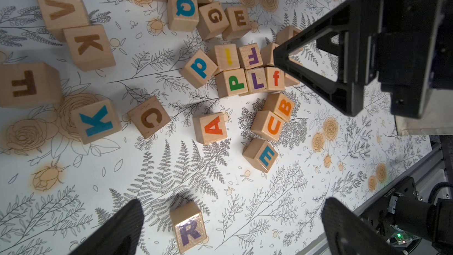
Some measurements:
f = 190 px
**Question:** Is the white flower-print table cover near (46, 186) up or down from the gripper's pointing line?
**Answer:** Move the gripper down.

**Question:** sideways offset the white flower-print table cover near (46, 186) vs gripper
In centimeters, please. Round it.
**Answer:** I'd say 17 cm left.

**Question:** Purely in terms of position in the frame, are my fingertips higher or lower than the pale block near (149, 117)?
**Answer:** In the frame, the fingertips appear lower than the pale block near (149, 117).

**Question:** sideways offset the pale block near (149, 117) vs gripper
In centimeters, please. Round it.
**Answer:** I'd say 8 cm left.

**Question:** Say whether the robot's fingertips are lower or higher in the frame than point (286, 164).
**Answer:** The robot's fingertips are lower in the frame.

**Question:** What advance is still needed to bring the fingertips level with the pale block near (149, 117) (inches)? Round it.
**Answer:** 4 in more.

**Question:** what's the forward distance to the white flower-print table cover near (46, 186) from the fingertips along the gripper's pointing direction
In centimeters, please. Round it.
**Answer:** 5 cm along the approach axis.

